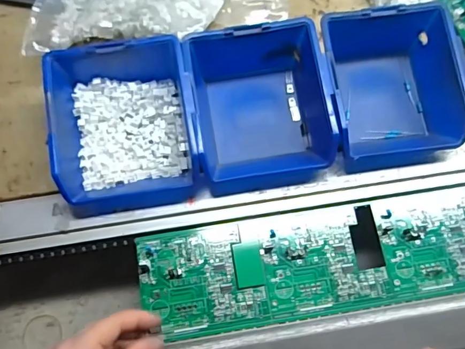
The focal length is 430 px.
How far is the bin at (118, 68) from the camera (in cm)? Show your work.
Edges: (109, 41), (130, 210)
True size ≈ 14.9 cm
Apparent size = √((130 - 109)² + (210 - 41)²) = 170 px
Distance = focal length · true size / apparent size = 430 · 14.9 / 170 = 37.7 cm
